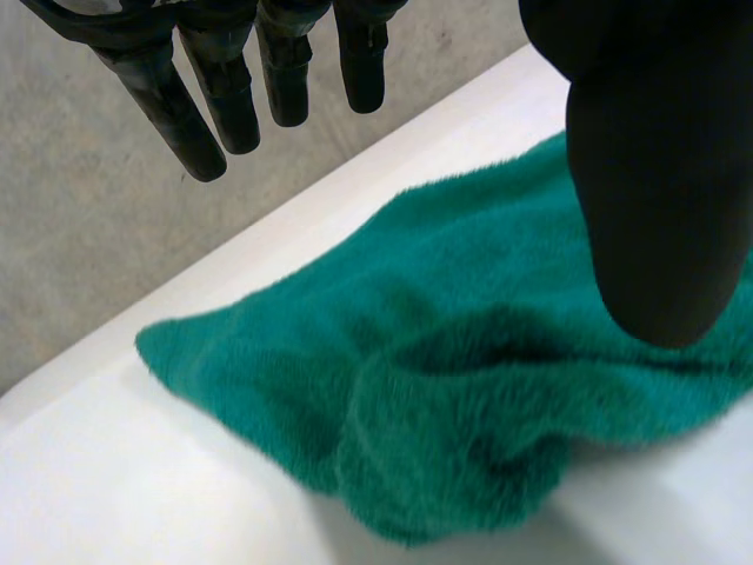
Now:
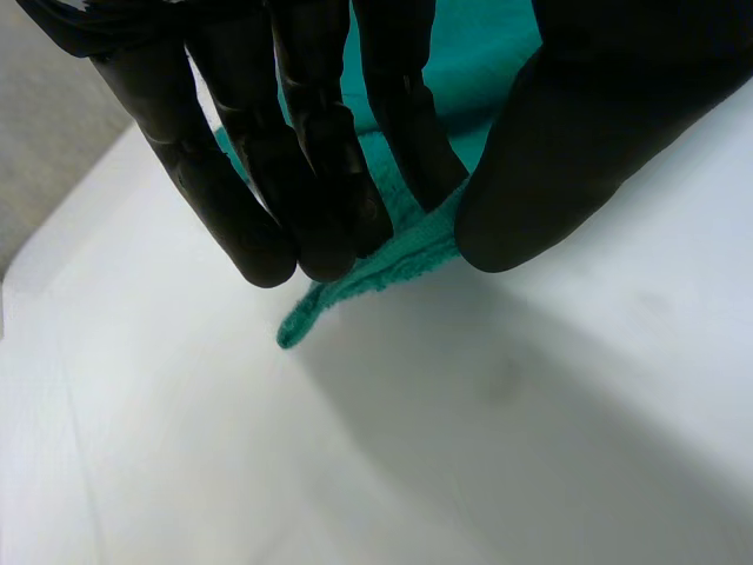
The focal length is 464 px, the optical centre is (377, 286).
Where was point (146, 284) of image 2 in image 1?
[54, 487]
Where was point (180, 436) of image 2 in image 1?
out of view
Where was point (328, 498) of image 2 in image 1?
out of view
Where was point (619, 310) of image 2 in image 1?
out of view
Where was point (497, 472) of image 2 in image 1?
out of view
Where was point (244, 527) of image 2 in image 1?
out of view
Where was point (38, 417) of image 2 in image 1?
out of view
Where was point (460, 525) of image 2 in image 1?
out of view
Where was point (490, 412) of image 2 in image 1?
out of view
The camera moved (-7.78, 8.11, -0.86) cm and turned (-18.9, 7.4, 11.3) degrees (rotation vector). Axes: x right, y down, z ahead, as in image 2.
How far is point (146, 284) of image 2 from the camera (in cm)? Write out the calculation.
Match in image 1: (54, 487)
Lens distortion: small
Without the rotation = (54, 487) rotated by (18.9, -7.4, -11.3) degrees = (30, 396)
Parallax in x = 30 - 146 = -116 px
Pixels from centre = 30 - 377 = -347 px
Depth = (focal length * move right - pixels from centre * move ahead) / parallax = (464 * (-7.78) - (-347) * (-0.86)) / (-116) = (-3609.92 - 298.42) / (-116) = -3908.34 / (-116) = 33.7 cm
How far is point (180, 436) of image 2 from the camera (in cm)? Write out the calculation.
Match in image 1: out of view, so can't triangulate
Depth by eye ~ 24.1 cm
